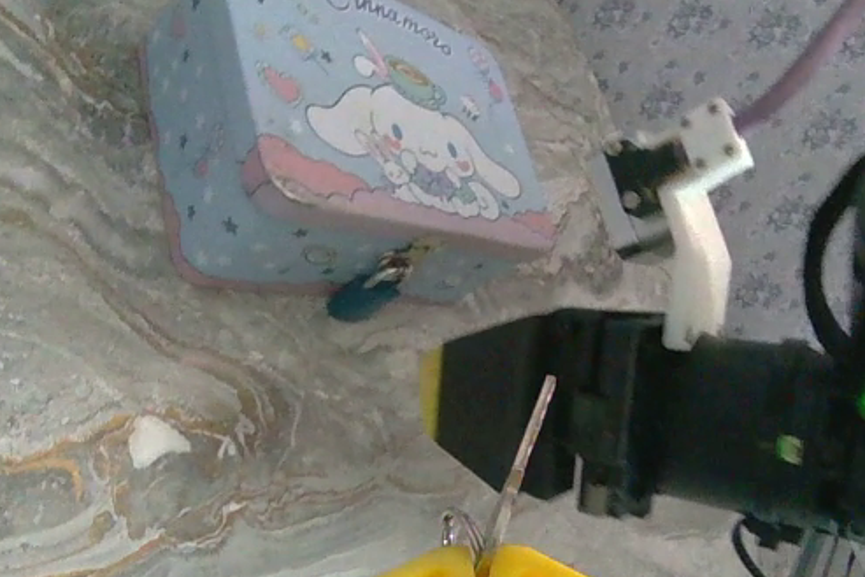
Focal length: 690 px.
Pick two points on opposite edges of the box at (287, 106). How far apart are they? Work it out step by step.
Actual span ≈ 18.0 cm
Edge pixels: (150, 97), (516, 121)
Apparent span = √((516 - 150)² + (121 - 97)²) = 367 px
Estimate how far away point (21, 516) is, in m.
0.205
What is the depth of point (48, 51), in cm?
27.1
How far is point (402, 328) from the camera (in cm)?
35.8
